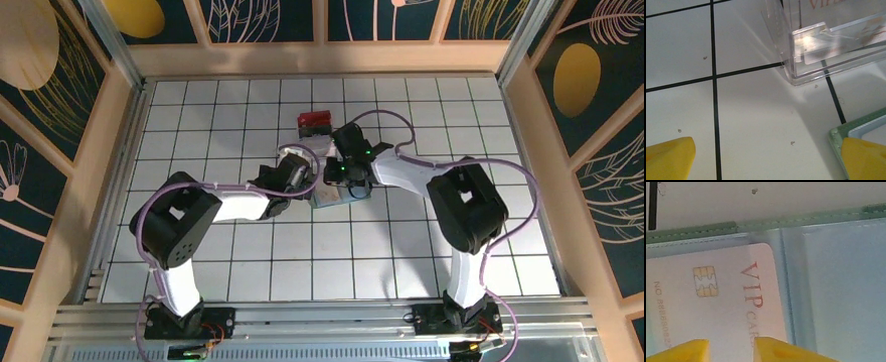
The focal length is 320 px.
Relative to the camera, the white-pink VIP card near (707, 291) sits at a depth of twelve centimetres.
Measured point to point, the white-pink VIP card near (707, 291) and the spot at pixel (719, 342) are two centimetres apart.
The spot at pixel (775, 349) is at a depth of eight centimetres.
